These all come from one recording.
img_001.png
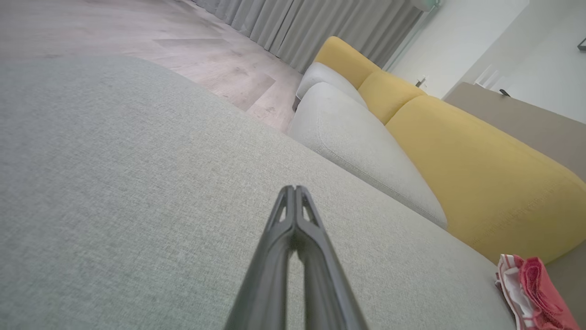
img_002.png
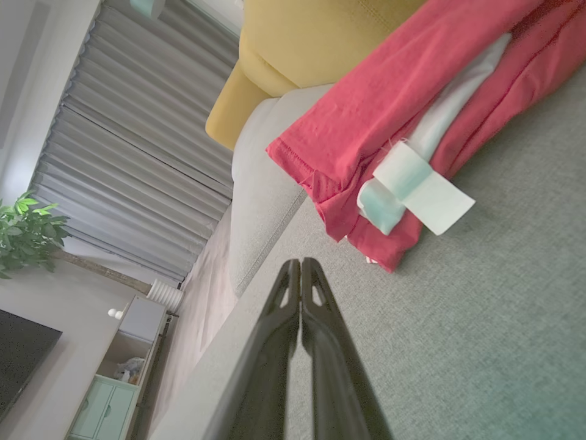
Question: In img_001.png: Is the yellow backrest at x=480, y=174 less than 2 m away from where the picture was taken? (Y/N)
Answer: Y

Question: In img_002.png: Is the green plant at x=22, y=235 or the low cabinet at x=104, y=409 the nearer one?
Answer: the low cabinet

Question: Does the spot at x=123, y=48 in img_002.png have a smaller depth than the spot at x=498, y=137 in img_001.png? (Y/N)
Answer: N

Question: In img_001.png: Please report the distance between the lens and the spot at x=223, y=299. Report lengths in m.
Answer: 0.15 m

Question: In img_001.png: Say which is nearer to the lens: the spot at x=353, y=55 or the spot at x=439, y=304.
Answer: the spot at x=439, y=304

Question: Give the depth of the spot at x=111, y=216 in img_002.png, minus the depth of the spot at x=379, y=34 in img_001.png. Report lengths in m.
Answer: 0.60 m

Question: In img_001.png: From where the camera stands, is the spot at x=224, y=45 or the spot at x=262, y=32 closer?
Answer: the spot at x=224, y=45

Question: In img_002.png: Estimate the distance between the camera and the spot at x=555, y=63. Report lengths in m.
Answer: 0.15 m

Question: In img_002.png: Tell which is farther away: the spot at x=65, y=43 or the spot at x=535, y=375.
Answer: the spot at x=65, y=43

